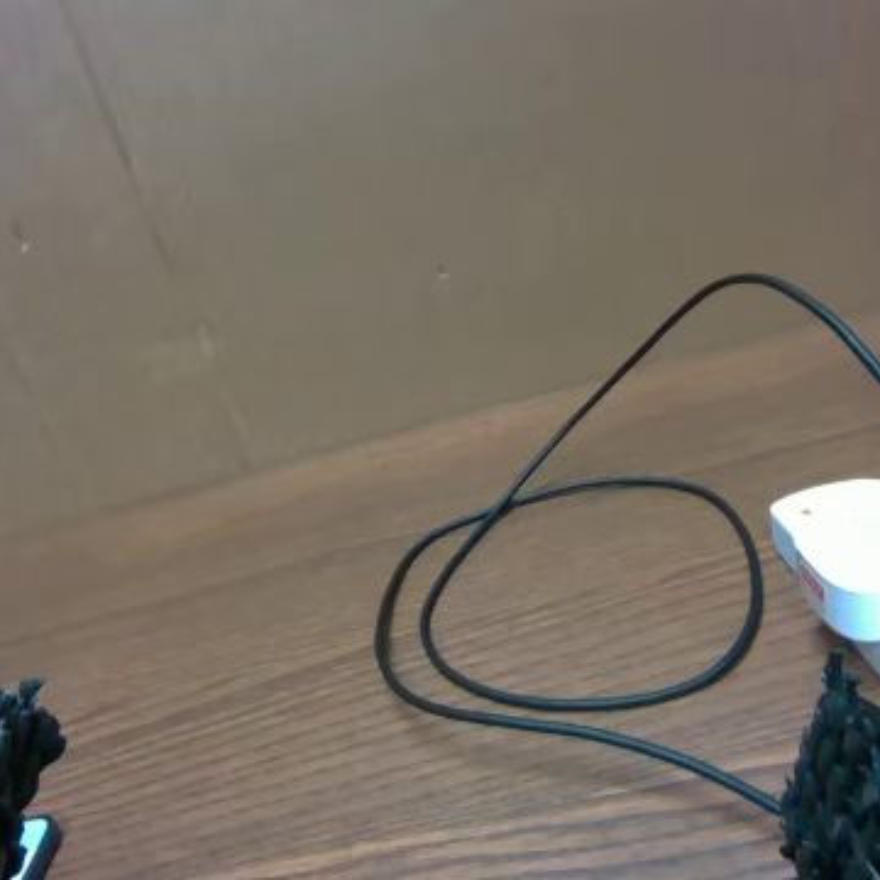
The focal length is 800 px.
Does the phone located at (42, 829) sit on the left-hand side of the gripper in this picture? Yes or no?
yes
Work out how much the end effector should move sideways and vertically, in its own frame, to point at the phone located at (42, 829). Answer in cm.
16.9 left, 23.2 down
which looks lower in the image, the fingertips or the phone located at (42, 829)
the phone located at (42, 829)
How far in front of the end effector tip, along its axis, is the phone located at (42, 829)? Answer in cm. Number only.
17.2
